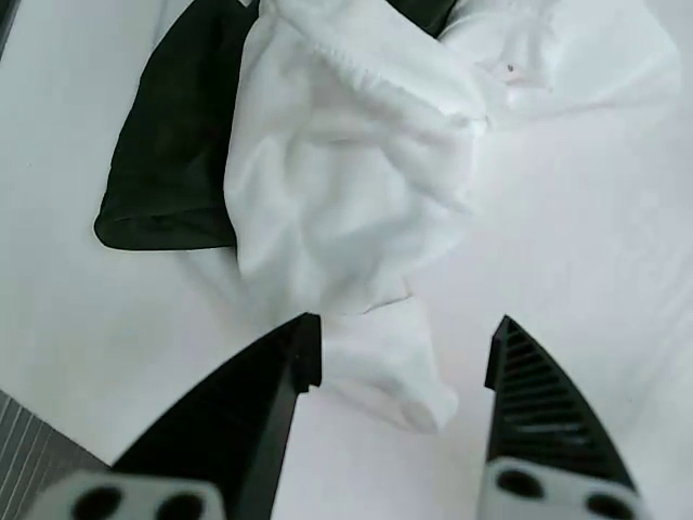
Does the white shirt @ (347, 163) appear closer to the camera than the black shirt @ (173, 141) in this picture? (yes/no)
Yes.
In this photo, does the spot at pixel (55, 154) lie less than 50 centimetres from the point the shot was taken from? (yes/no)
Yes.
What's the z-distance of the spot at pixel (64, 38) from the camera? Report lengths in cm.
28.5
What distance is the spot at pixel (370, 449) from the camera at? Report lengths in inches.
10.1
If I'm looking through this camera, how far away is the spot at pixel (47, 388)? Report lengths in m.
0.304
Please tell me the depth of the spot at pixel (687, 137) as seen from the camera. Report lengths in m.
0.214
